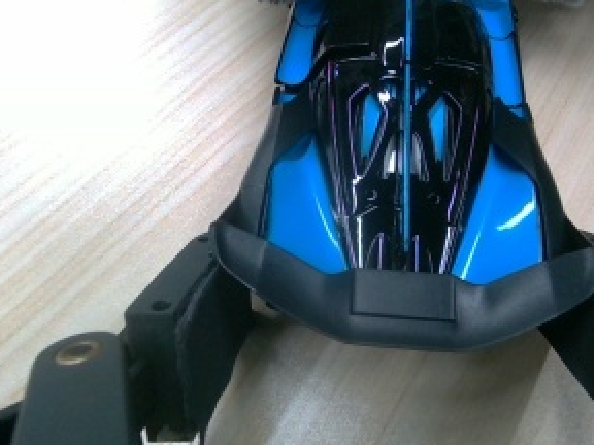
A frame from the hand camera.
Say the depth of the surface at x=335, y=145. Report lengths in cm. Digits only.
8.3

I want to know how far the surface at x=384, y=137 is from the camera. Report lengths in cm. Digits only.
8.1

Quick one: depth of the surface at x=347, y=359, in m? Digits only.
0.102

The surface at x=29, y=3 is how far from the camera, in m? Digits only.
0.181

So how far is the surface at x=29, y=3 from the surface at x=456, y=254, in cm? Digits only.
18.9

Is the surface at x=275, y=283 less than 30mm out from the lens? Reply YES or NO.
NO

